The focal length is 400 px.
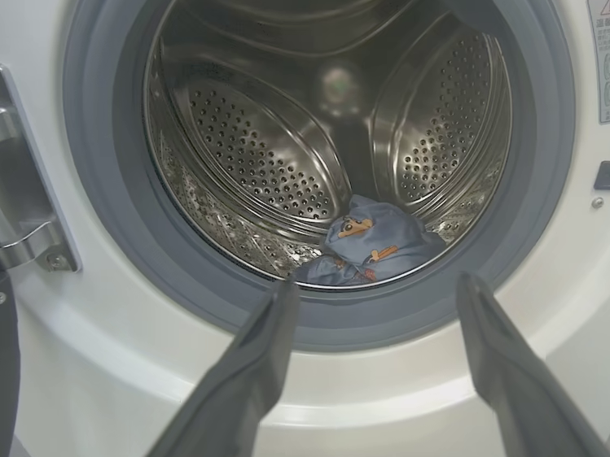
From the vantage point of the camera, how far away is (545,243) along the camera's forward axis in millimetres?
284

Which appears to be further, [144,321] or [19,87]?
[144,321]

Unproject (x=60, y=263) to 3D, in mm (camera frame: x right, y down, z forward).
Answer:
(-167, 25, 312)

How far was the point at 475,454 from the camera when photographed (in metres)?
0.385

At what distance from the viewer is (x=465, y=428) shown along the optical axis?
1.193ft

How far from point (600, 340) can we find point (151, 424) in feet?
1.288

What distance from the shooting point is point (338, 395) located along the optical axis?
1.219 ft

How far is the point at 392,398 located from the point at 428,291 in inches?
4.36

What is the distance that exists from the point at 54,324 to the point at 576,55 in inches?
15.85

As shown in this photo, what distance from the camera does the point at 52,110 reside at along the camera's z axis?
26.0cm

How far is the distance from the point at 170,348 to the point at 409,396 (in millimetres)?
211

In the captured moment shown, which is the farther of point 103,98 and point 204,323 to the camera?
point 204,323

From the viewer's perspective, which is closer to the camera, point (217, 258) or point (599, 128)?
point (599, 128)

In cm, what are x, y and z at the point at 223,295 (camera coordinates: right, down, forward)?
(-6.2, 5.3, 33.6)

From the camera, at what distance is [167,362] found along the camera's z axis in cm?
35.9

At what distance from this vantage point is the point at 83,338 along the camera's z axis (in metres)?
0.336

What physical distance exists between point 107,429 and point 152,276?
16.0 centimetres

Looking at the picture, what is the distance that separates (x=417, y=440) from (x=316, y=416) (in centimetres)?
10.1

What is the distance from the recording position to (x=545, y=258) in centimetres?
29.0

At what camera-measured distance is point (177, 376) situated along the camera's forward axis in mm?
364

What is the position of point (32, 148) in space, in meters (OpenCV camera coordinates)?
(-0.162, -0.049, 0.270)
